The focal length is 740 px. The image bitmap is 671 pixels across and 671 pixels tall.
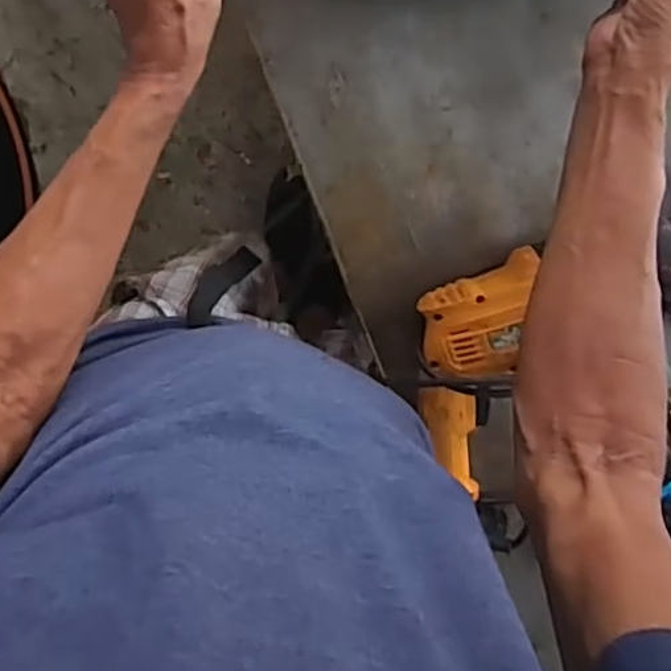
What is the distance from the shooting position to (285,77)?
0.616m

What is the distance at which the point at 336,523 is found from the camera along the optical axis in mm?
335

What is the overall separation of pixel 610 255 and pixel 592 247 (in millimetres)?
11

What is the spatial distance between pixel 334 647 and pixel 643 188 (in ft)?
1.069

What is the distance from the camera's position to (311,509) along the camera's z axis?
33.9 cm

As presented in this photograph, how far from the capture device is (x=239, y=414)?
1.318ft

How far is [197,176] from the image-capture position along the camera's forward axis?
1366 mm

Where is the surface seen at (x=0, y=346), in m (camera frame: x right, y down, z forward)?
(-0.191, 0.004, 0.414)

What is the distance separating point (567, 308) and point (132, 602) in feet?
1.013

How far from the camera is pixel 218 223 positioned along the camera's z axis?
137.8cm

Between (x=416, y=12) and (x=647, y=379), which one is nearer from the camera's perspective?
(x=647, y=379)

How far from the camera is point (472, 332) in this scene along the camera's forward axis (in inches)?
24.30

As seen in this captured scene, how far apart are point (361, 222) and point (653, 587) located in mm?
379

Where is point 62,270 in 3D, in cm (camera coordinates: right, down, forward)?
(-16.2, -4.1, 42.6)

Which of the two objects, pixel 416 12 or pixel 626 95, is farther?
pixel 416 12

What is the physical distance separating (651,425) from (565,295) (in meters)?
0.087

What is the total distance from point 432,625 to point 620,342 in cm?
22.3

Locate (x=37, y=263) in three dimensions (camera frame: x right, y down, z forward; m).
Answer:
(-0.173, -0.044, 0.416)

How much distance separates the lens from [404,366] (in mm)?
669

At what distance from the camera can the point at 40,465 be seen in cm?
38.4
